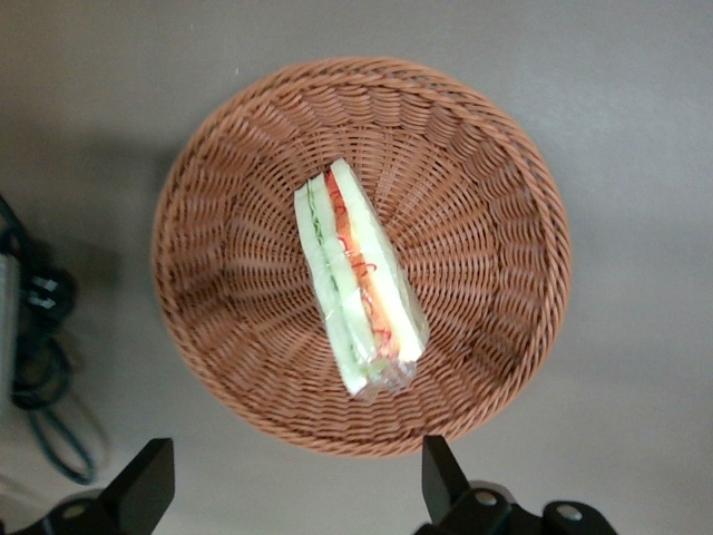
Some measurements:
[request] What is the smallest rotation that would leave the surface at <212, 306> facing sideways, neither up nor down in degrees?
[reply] 27 deg
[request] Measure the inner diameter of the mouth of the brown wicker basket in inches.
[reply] 10.8 inches
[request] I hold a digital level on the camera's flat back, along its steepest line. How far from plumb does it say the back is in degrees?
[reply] 72 deg
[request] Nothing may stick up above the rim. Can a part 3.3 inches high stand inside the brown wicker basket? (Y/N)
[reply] N
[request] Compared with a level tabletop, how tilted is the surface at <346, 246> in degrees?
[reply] 40 deg
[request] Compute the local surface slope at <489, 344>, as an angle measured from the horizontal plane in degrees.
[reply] 60 deg
